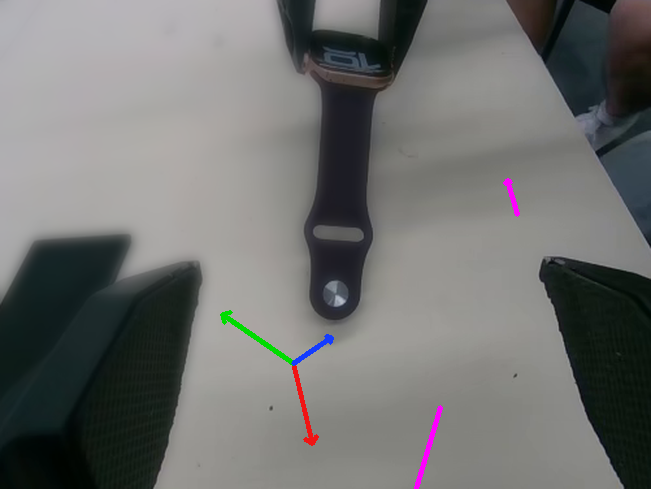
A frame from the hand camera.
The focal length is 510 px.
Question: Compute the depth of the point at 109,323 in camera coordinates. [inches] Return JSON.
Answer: {"estimate_in": 3}

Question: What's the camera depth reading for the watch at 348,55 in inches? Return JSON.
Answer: {"estimate_in": 8}

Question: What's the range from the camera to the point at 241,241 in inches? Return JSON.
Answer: {"estimate_in": 10}

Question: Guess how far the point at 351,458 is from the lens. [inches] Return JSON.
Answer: {"estimate_in": 7}

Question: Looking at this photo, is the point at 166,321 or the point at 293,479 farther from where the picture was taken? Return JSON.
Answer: {"estimate": "point at 293,479"}

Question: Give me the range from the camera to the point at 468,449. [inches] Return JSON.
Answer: {"estimate_in": 7}

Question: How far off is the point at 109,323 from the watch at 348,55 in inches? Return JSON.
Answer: {"estimate_in": 6}

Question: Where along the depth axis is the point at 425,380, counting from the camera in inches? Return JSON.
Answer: {"estimate_in": 8}

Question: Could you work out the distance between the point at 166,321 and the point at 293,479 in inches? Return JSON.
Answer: {"estimate_in": 5}

